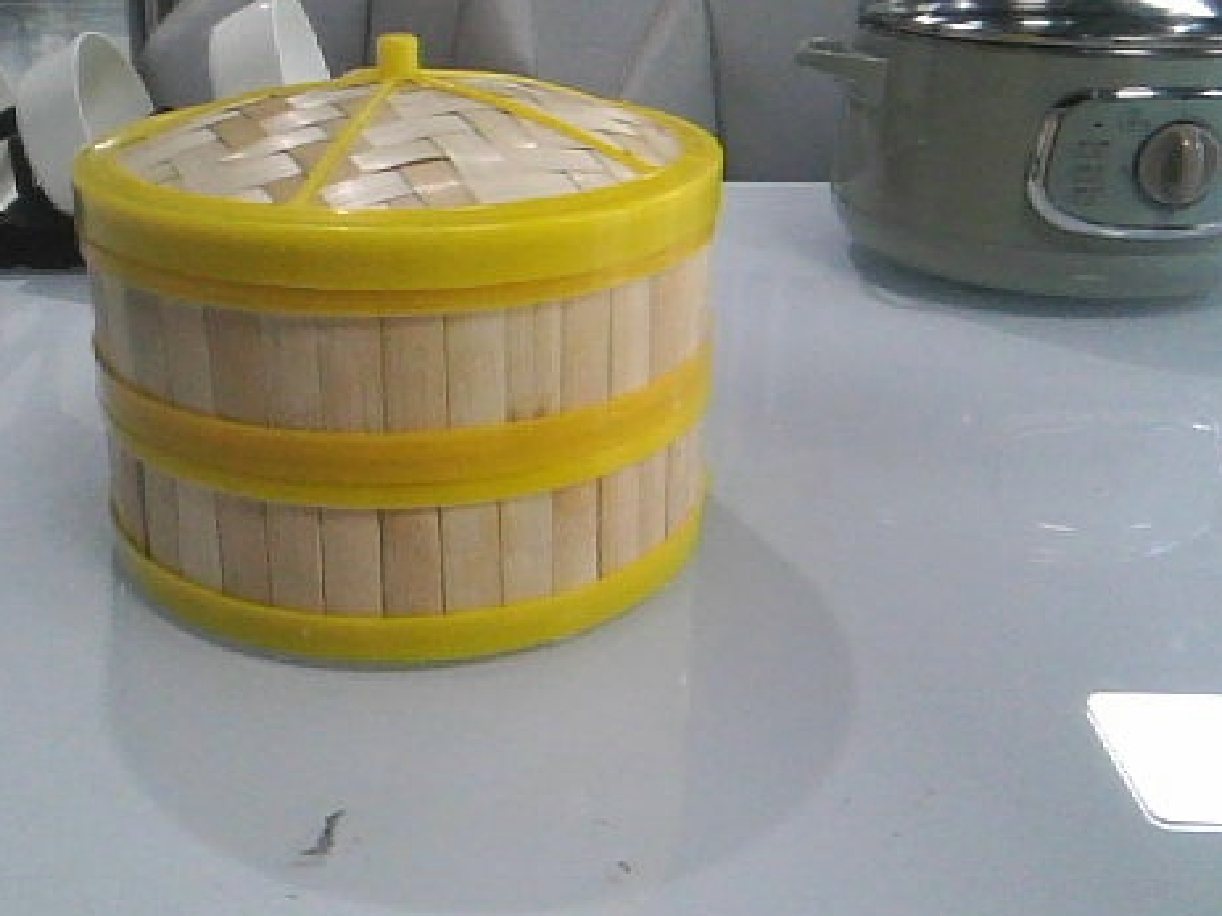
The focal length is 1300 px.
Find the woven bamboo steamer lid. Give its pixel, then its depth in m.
(397, 178), 0.378 m
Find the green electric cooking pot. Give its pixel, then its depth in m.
(1096, 120), 0.628 m
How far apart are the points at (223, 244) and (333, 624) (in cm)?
11.9
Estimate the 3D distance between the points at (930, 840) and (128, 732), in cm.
22.4
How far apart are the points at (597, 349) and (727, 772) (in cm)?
12.6
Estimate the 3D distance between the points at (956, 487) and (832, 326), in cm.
18.4
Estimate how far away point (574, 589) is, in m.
0.407
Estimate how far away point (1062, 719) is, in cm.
37.8
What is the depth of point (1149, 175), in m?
0.626
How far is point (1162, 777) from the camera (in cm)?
35.6
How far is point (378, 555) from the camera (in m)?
0.387
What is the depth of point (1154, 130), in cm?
62.2
